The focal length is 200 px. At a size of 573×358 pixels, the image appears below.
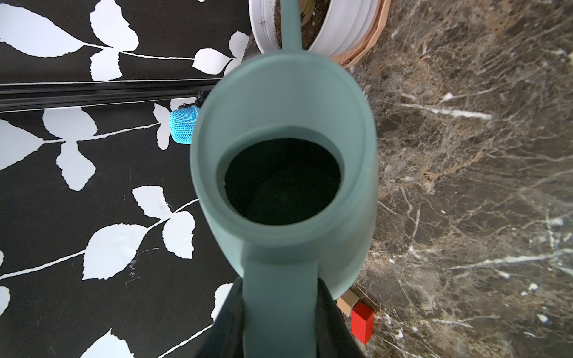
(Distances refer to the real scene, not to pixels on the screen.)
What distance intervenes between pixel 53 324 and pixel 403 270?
1.727 feet

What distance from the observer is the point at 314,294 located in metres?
0.068

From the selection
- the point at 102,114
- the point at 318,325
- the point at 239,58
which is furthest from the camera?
the point at 239,58

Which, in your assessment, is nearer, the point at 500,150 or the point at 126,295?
the point at 500,150

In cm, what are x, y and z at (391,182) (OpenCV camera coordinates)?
(15.7, 1.2, 28.7)

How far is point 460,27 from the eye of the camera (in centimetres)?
19.5

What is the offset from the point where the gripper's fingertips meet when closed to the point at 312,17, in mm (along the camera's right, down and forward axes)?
(33, -208, 120)

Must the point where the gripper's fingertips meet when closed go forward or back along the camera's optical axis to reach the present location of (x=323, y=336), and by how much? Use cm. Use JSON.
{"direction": "back", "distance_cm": 3.4}

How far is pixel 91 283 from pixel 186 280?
144mm

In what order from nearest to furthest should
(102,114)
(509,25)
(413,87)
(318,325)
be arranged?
1. (318,325)
2. (509,25)
3. (413,87)
4. (102,114)

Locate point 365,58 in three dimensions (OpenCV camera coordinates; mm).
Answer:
(114, -147, 272)

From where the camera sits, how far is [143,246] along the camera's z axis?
37.7cm

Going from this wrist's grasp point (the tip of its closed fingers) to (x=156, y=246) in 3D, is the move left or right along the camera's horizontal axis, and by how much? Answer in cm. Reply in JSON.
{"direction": "left", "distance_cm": 24.1}

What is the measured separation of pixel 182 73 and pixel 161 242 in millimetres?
372

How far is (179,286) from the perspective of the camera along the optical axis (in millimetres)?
381

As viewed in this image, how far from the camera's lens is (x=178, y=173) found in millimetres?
454

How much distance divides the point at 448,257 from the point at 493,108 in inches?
6.65

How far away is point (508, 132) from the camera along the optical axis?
0.187m

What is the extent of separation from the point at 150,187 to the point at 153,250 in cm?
12.0

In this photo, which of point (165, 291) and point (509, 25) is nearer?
point (509, 25)

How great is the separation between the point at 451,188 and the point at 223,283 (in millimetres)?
416

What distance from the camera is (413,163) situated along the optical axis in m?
0.258

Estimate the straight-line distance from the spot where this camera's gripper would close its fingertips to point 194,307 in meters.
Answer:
0.378

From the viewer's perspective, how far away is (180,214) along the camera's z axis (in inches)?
16.77

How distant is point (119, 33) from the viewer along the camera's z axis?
36.1cm

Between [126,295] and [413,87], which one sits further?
[126,295]

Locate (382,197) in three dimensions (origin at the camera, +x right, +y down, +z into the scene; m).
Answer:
(0.152, 0.033, 0.303)
